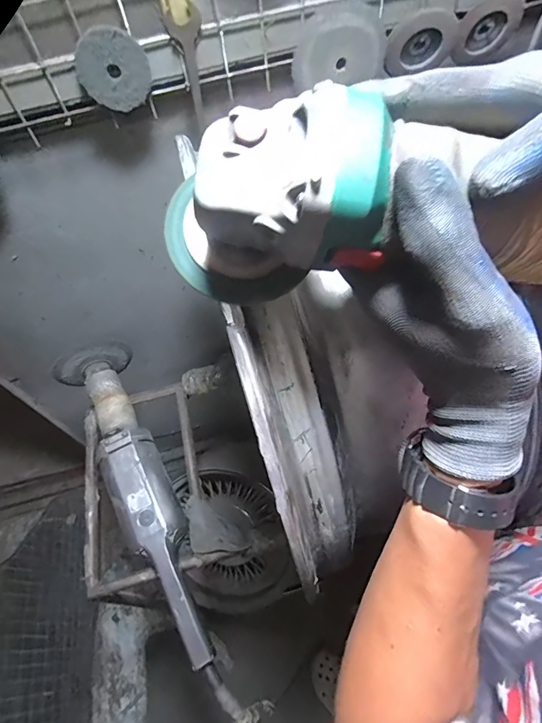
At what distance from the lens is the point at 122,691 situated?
3.556 feet

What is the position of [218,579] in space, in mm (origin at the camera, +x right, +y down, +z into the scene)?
(-134, 555, 1011)

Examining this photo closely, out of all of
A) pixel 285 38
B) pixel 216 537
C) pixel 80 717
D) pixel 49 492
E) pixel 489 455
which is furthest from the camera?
pixel 49 492

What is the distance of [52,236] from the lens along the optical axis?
0.680 m

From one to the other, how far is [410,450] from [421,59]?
0.592 m

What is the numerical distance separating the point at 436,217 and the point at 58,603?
1.494 metres

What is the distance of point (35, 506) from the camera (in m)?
1.441

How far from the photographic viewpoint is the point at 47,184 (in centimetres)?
62.1

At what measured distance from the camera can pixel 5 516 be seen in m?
1.365

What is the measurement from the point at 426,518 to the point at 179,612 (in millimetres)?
455

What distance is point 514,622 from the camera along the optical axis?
0.790 ft

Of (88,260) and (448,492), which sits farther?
(88,260)

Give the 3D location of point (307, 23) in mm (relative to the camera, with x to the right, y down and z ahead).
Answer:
(47, -437, 513)

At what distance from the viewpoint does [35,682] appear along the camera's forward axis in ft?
3.659

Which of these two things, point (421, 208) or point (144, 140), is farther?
point (144, 140)

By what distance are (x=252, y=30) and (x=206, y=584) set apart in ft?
3.659

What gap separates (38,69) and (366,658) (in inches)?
26.80

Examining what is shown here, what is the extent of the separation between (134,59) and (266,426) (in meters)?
0.500

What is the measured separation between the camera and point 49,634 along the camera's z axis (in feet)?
3.828

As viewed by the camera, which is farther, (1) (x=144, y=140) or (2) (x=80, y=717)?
(2) (x=80, y=717)

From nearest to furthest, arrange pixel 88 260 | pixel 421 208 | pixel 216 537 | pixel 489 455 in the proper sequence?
pixel 421 208
pixel 489 455
pixel 216 537
pixel 88 260

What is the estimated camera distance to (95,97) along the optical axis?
504mm

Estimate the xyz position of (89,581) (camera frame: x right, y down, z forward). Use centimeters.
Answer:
(-27.7, 33.5, 60.4)
